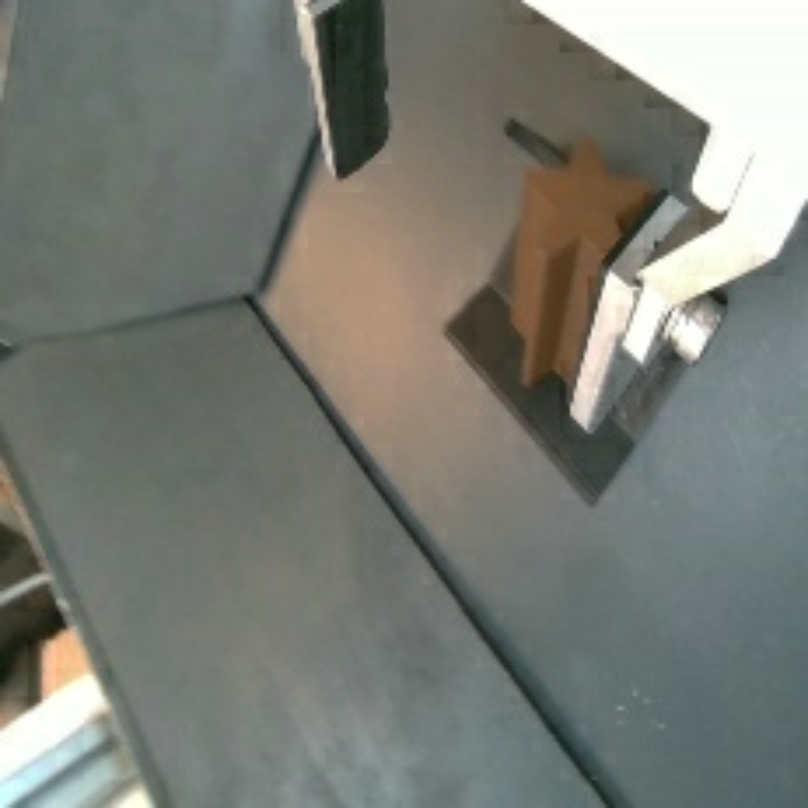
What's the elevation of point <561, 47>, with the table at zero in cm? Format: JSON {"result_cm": 0.0}
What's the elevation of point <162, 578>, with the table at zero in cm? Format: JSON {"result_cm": 11.1}
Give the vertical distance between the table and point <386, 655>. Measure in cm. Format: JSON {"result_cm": 4.8}
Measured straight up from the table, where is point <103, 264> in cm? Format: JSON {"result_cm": 8.5}
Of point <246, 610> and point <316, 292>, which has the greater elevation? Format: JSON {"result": "point <246, 610>"}
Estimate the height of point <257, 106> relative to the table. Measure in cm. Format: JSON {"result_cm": 3.9}
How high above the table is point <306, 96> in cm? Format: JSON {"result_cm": 1.9}
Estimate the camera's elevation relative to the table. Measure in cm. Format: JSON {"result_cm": 33.4}
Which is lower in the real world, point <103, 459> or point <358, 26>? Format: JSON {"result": "point <103, 459>"}
